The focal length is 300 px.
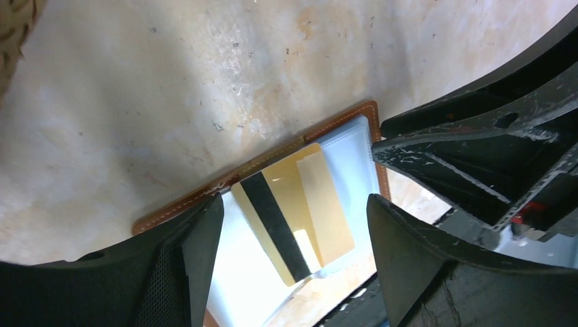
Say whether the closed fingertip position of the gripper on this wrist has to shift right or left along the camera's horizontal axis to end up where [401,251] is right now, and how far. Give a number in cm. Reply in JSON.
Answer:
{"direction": "right", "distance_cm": 3.7}

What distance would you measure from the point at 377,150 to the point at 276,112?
0.067 metres

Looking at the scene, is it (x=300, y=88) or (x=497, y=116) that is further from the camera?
(x=300, y=88)

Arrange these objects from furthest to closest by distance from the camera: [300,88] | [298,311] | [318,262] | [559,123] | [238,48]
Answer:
[298,311]
[318,262]
[300,88]
[238,48]
[559,123]

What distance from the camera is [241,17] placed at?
13.8cm

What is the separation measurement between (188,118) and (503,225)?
168mm

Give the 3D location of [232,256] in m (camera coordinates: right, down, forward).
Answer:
(-0.035, 0.053, 0.168)

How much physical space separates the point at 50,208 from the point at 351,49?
6.68 inches

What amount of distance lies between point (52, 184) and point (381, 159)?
16.6 cm

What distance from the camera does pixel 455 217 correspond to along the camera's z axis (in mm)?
301

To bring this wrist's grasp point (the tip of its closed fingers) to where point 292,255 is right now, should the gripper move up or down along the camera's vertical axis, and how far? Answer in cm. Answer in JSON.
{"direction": "down", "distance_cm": 3.8}

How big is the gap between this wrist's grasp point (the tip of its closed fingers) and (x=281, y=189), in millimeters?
17

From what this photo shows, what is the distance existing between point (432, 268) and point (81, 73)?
0.455ft

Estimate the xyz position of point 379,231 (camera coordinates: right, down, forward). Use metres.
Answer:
(0.037, 0.029, 0.127)

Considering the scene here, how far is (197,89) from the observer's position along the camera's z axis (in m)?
0.136

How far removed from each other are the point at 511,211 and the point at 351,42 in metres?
0.124

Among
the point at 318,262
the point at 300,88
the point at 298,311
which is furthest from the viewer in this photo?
the point at 298,311

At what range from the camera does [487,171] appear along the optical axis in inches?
5.91

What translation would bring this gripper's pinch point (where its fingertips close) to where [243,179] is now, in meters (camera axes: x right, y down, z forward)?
(-0.027, -0.011, 0.007)

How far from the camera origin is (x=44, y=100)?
0.109 metres

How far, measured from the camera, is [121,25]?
4.52 inches

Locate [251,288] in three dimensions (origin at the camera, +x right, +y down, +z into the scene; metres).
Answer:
(-0.027, 0.078, 0.183)

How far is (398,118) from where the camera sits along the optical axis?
7.45 inches

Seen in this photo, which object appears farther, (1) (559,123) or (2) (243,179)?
(2) (243,179)

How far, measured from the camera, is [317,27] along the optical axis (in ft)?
0.525

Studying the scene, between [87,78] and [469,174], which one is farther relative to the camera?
[469,174]

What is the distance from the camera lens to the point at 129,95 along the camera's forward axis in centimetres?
12.3
